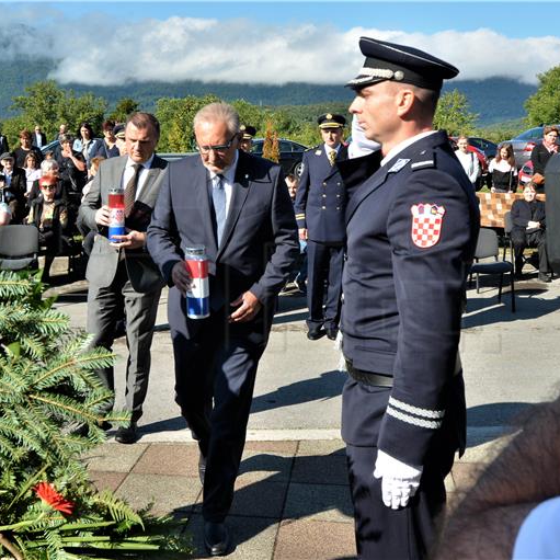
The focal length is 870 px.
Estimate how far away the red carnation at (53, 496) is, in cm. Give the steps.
Endpoints: (36, 484), (72, 514)
Real size ≈ 15.3 cm
Size in the image = √((72 - 36)² + (514 - 484)²) = 47 px
Depth = focal length × real size / size in the image = 870 × 15.3 / 47 = 283.2 cm
